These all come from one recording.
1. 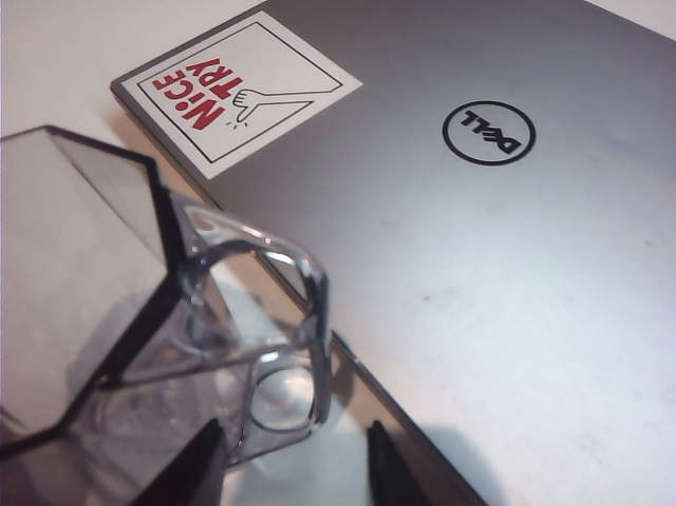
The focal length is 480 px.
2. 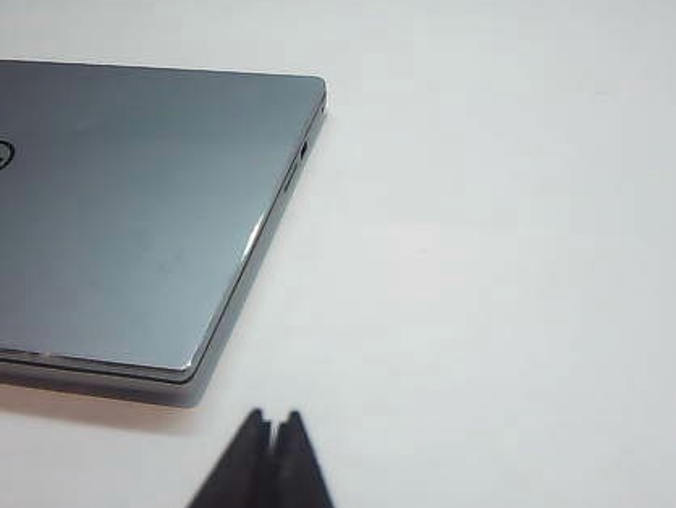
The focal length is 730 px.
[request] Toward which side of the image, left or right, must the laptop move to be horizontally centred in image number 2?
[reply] right
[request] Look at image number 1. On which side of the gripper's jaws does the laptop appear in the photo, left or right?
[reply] right
